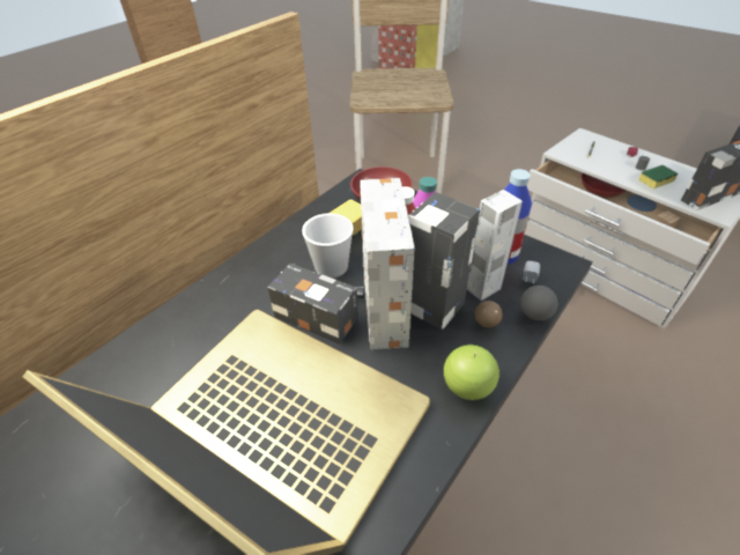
Does the camera see pixel (422, 153) from a shorter distance than the ball seen at (539, 303)? (yes/no) No
What is the depth value of the box seen at (493, 243)? (Unit: centimeters) Tell me briefly. Roughly 72.2 centimetres from the viewpoint.
Tell me the distance from the viewpoint to the cup seen at (328, 232). (Unit: centimeters) Answer in a sentence. I'd estimate 87.0 centimetres.
Identify whichever of pixel (195, 309) and the laptop seen at (263, 437) lies farther from the camera. Answer in a sentence. Pixel (195, 309) is more distant.
